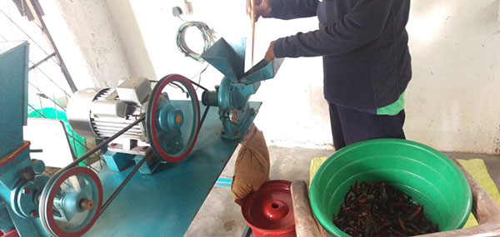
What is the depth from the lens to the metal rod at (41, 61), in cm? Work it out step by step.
Opposite edges: (28, 69), (55, 53)
Real span parallel to the image plane ~ 21.7 cm
Apparent span = sqrt((55 - 28)**2 + (69 - 53)**2) = 31 px
Focal length ~ 290 px
Depth = focal length * real span / apparent span = 290 * 21.7 / 31 = 203.0 cm
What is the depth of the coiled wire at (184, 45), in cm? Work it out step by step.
Opposite edges: (196, 20), (196, 60)
Real span parallel to the image plane ~ 29.4 cm
Apparent span = 60 - 20 = 40 px
Depth = focal length * real span / apparent span = 290 * 29.4 / 40 = 213.2 cm
